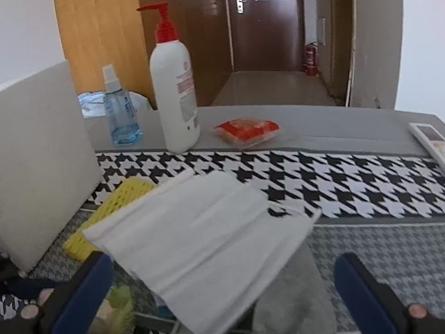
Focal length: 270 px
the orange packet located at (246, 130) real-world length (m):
0.083
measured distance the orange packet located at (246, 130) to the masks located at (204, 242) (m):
0.202
